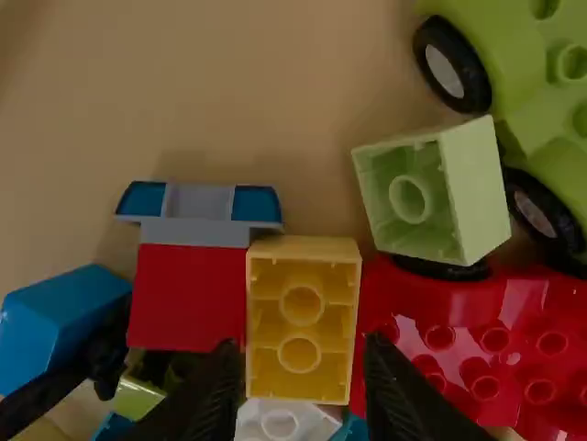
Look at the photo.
How far are you from the yellow-orange block seen at (x=303, y=298)? Measure from the fingertips. Give it in metres.
0.016 m.
As viewed from the wrist camera, by how much is the light green block seen at (x=436, y=193) above or below the gripper's line?
a: down: 0.041 m b: up: 0.041 m
b: up: 0.041 m
is the light green block seen at (x=436, y=193) left of the jaws
a: No b: Yes
a: No
